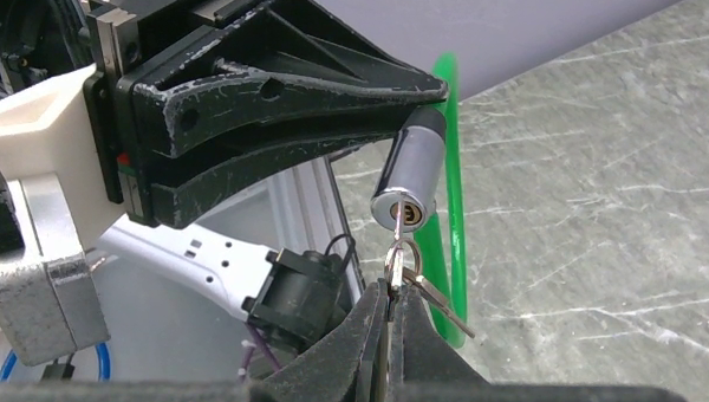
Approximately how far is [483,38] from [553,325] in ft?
1.284

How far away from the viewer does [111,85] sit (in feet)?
0.554

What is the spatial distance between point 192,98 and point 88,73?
0.102 ft

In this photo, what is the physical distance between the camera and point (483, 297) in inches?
21.01

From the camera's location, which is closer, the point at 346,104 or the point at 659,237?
the point at 346,104

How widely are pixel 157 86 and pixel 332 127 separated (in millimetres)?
74

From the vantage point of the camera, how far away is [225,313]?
0.651m

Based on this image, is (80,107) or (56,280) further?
(80,107)

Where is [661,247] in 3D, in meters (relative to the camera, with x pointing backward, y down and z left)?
(-0.487, 0.047, -0.312)

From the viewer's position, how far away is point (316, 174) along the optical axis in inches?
28.71

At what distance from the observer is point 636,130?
1.883ft

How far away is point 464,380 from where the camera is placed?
0.249ft

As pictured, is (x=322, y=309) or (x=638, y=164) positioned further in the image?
(x=638, y=164)

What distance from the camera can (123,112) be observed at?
0.544 ft

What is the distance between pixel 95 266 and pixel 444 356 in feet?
2.646

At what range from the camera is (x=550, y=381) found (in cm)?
45.9

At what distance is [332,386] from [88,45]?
0.151m

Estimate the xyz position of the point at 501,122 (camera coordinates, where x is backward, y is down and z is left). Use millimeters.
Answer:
(-659, -103, -193)

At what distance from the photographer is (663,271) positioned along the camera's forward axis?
0.473 meters

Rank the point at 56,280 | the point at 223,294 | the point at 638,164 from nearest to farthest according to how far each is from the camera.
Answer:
the point at 56,280 < the point at 223,294 < the point at 638,164

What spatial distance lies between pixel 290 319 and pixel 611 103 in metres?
0.463

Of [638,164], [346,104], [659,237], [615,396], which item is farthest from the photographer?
[638,164]

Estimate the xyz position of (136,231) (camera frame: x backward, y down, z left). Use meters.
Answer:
(-0.462, 0.027, 0.185)
